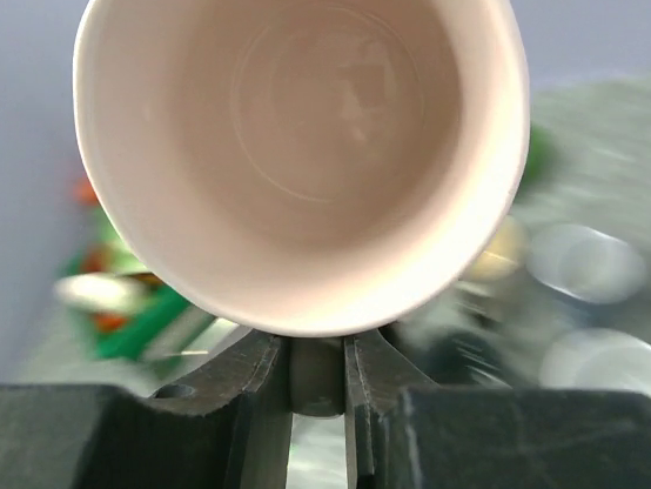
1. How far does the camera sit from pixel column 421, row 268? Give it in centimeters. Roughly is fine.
10cm
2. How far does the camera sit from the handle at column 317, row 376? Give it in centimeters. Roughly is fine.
12cm
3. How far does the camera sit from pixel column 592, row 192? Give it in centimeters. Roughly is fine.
52cm
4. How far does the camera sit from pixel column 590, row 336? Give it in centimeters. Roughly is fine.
43cm
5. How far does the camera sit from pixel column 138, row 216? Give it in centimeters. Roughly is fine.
10cm
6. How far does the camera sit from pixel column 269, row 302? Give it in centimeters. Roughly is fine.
11cm
